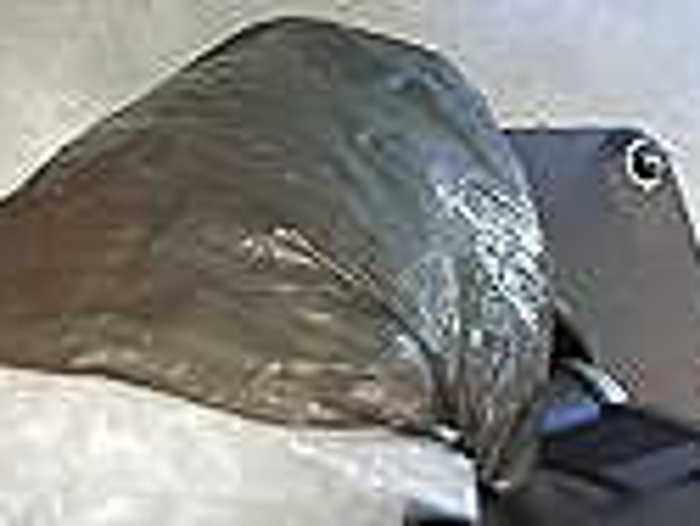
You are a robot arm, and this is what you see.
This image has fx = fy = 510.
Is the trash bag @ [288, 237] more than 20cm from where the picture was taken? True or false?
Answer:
false
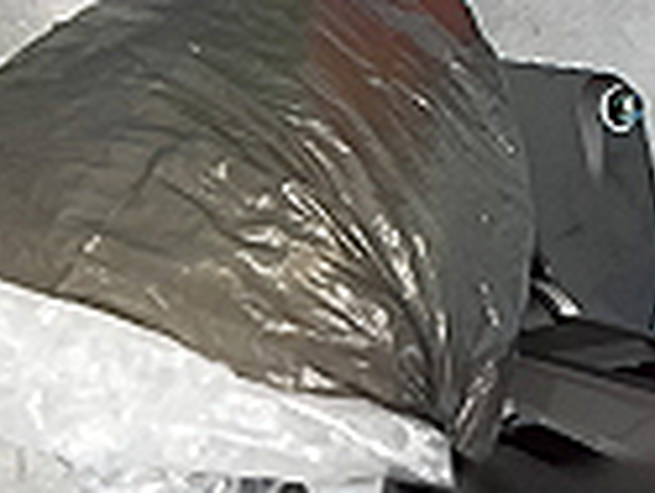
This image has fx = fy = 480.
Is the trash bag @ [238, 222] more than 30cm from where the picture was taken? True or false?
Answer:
false
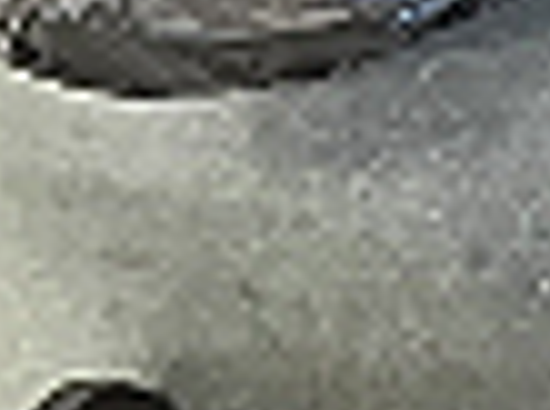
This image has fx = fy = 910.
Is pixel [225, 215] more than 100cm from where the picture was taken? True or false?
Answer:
false
